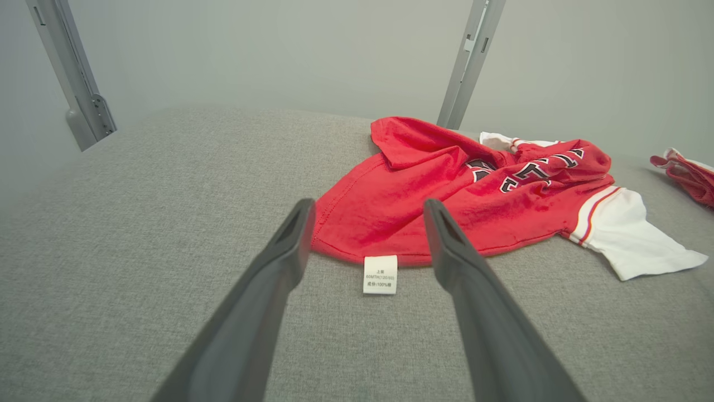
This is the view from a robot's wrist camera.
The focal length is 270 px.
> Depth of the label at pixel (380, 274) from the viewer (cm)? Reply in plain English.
From the viewpoint of this photo, the label at pixel (380, 274) is 20.4 centimetres away.
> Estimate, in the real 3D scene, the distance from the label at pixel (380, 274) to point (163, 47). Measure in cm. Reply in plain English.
The 3D distance between the label at pixel (380, 274) and point (163, 47) comes to 81.3 centimetres.
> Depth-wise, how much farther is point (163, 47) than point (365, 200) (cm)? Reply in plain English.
The camera's distance to point (163, 47) is greater than its distance to point (365, 200) by 42.2 centimetres.
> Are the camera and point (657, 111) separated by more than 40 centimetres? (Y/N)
Y.
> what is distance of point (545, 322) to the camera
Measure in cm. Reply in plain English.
Looking through the camera, point (545, 322) is about 20.4 centimetres away.
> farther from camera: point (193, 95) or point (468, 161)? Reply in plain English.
Ranking point (193, 95) and point (468, 161) by depth, the farther comes out as point (193, 95).
